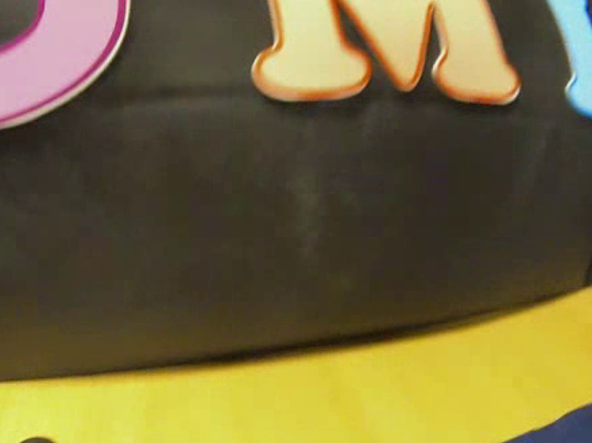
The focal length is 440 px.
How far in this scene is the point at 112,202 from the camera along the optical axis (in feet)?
1.567

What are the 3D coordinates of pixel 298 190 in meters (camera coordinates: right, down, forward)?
(0.004, -0.044, 0.542)

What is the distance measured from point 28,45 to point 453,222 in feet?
2.017

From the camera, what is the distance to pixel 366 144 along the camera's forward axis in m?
0.541

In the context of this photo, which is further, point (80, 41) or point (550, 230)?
point (550, 230)

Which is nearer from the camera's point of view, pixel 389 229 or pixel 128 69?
pixel 128 69

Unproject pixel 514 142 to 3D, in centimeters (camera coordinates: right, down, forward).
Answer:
(34.3, -15.1, 60.2)

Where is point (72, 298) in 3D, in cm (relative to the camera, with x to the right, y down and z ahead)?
(-29.6, 11.0, 50.7)

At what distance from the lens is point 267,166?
20.35 inches

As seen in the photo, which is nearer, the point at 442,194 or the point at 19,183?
the point at 19,183

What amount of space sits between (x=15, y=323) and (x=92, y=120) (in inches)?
13.60

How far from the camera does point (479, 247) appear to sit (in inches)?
25.99

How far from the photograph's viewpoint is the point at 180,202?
504 mm

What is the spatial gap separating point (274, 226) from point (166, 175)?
0.155 metres

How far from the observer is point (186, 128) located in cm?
46.9

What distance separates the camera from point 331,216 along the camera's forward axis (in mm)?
570

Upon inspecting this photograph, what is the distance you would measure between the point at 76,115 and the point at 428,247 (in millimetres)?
515

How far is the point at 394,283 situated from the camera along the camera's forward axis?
64.6cm

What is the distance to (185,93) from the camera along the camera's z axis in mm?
451

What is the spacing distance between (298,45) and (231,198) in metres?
0.225

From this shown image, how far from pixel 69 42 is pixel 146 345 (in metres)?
0.473
